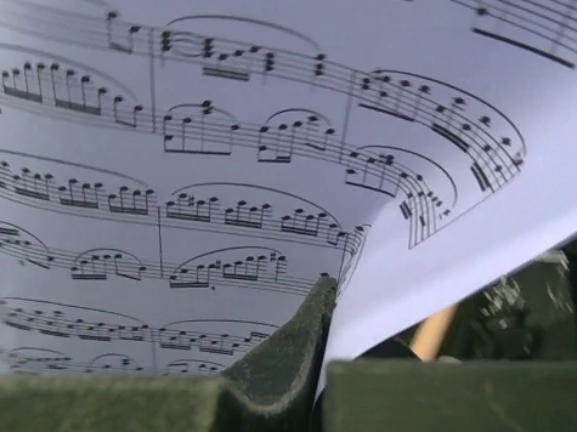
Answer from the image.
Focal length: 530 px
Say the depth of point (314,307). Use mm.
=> 117 millimetres.
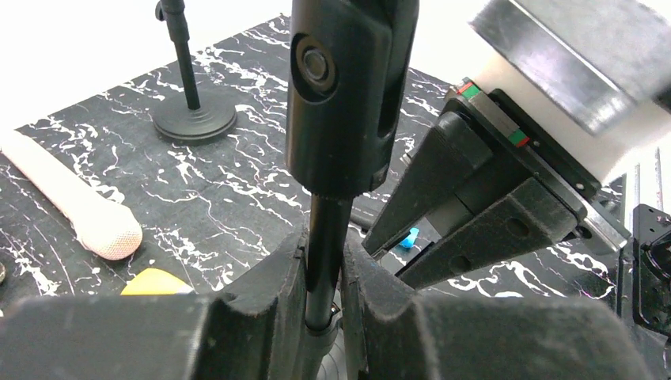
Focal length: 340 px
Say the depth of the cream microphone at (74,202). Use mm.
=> 326 millimetres.
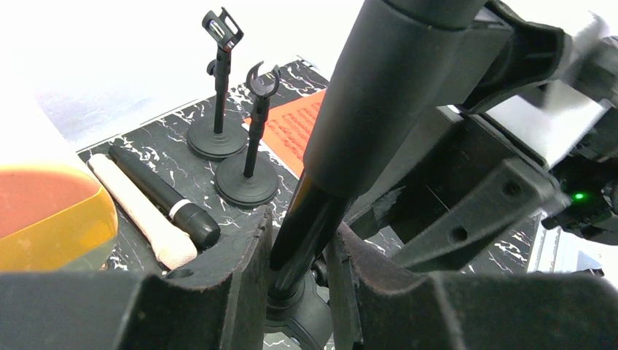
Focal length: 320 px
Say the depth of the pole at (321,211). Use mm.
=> 99 millimetres.
